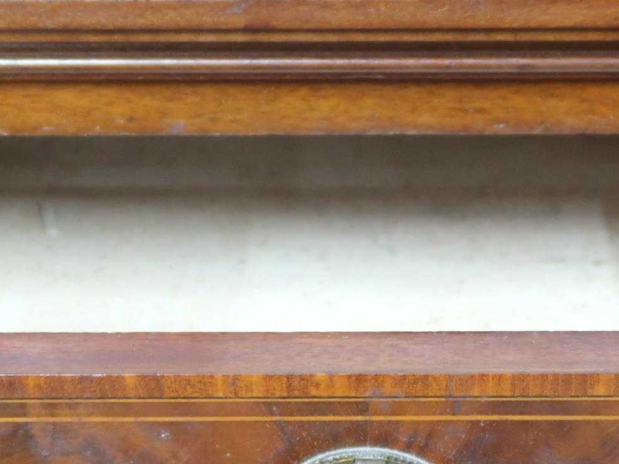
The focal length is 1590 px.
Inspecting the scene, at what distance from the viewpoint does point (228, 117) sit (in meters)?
0.67

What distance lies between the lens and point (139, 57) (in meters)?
0.65

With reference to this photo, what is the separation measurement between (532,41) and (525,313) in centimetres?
16

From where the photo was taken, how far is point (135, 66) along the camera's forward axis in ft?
2.14

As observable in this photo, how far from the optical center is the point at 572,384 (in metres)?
0.53

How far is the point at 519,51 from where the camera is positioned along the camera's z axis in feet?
2.11

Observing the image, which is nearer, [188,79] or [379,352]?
[379,352]

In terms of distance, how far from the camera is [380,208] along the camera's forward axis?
0.83m

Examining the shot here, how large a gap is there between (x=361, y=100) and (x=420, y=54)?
0.03 m

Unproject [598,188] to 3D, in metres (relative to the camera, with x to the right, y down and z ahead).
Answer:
(0.15, -0.02, 0.85)

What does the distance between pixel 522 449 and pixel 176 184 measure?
37cm

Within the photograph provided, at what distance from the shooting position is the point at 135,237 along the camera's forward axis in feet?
2.67

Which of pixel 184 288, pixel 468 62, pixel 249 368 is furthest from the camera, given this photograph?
pixel 184 288

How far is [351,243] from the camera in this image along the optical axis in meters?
0.80

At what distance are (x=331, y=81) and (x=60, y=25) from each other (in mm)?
111

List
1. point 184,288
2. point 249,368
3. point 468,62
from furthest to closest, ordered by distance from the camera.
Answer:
1. point 184,288
2. point 468,62
3. point 249,368

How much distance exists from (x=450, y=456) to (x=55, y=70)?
235 mm

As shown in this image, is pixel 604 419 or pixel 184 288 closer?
pixel 604 419

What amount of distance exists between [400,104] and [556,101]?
6cm

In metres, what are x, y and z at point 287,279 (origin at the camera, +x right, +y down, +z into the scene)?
(-0.01, 0.02, 0.77)

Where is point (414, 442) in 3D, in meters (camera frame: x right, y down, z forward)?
(0.04, 0.07, 0.54)

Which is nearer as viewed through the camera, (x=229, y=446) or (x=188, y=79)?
(x=229, y=446)

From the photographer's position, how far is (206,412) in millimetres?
541
